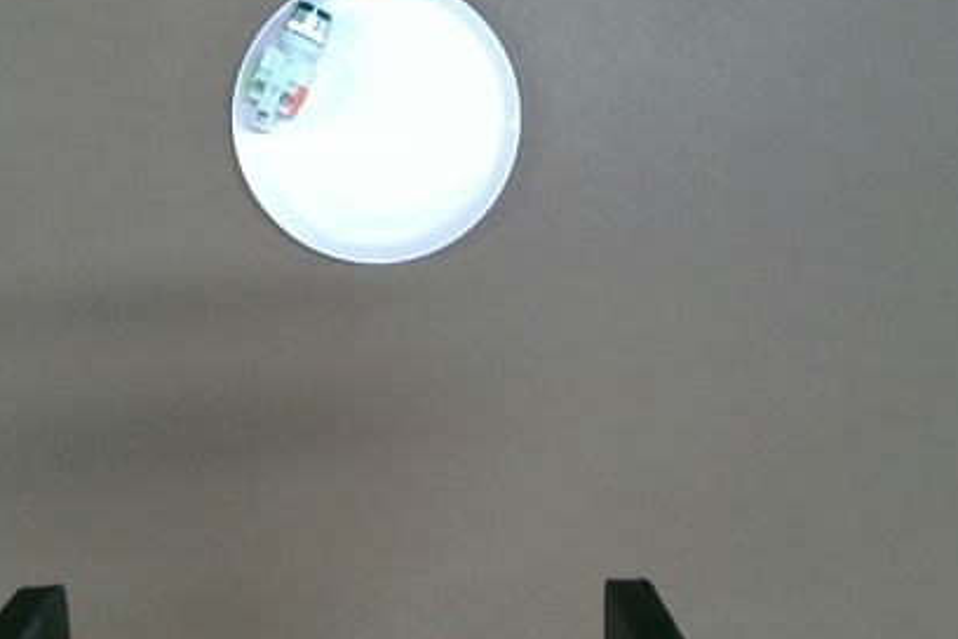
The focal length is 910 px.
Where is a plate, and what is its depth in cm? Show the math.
Position in the image: (395, 158)
Opposite edges: (233, 117), (520, 117)
Span in pixels = 520 − 233 = 287 px
Actual span ≈ 18.4 cm
Depth = focal length × actual span / span in pixels = 910 × 18.4 / 287 = 58.3 cm
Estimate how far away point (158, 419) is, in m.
0.625
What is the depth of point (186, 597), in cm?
64.1
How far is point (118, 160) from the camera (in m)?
0.602
